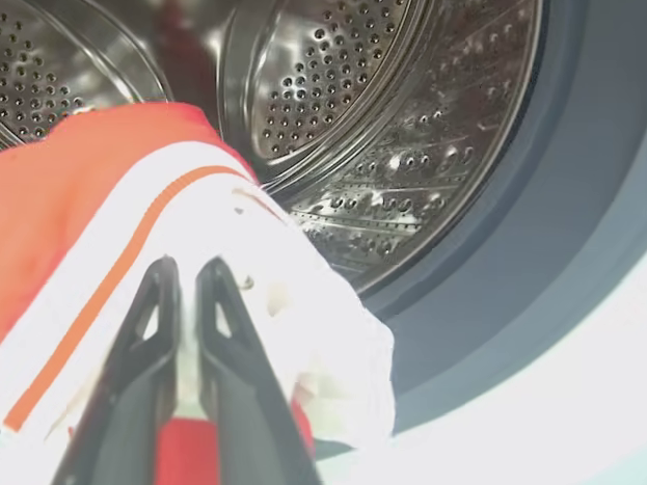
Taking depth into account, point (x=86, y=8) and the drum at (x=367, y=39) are 0.289 m apart.
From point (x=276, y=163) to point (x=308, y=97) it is 0.084 m.
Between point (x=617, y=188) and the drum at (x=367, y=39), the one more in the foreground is point (x=617, y=188).
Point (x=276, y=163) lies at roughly 0.607 m from the camera.
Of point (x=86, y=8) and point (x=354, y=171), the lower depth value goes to point (x=86, y=8).
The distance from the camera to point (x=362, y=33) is 0.557 m.
